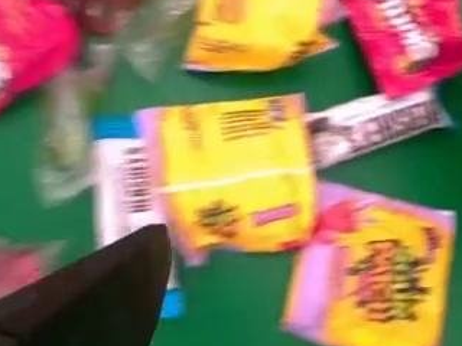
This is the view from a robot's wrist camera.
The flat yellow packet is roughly 7.5 cm across.
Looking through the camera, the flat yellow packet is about 21.6 cm away.
